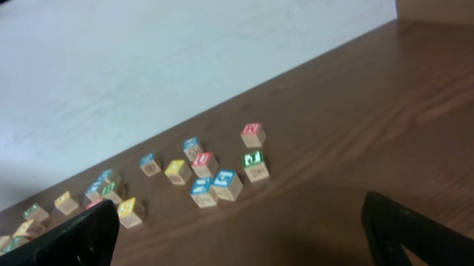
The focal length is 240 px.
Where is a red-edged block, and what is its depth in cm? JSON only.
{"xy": [204, 165], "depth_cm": 38.8}
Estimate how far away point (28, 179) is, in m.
0.608
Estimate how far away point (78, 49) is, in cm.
50.3
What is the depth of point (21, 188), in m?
0.616
